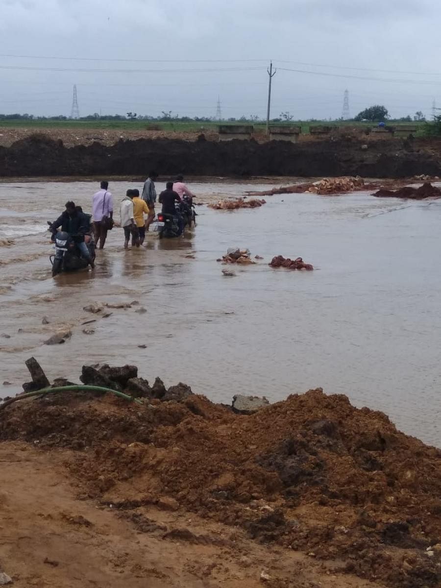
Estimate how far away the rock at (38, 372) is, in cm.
721.1
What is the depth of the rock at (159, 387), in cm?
719.5
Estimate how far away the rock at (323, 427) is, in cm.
603.5
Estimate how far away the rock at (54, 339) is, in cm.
1047.7
